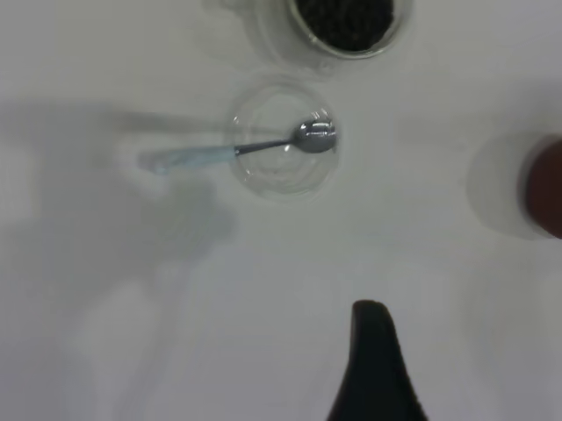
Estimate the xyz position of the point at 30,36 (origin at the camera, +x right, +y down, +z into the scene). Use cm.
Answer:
(-16.8, -11.8, 35.6)

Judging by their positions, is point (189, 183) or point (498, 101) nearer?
point (189, 183)

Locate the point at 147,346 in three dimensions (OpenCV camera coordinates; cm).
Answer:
(-10.1, 9.4, 39.1)

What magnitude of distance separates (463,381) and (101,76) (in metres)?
0.39

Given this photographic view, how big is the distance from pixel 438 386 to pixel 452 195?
0.549 feet

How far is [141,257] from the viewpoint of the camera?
386 mm

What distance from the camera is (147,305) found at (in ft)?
1.28

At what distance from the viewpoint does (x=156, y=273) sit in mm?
390

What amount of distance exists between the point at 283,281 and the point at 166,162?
0.13m

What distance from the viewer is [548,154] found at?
0.46 metres

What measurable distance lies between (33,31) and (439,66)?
0.31 meters

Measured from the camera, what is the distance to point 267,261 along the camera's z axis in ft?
1.36

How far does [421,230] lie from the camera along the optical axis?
1.490 feet

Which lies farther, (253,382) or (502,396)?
(502,396)

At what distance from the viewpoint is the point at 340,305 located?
1.432 feet

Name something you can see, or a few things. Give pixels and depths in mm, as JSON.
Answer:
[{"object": "blue spoon", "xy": [238, 151], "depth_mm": 401}, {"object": "cup lid", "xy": [279, 171], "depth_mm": 412}, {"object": "coffee cup", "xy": [349, 24], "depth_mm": 347}]

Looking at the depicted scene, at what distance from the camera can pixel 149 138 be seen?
382mm

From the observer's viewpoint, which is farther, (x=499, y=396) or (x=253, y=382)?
(x=499, y=396)
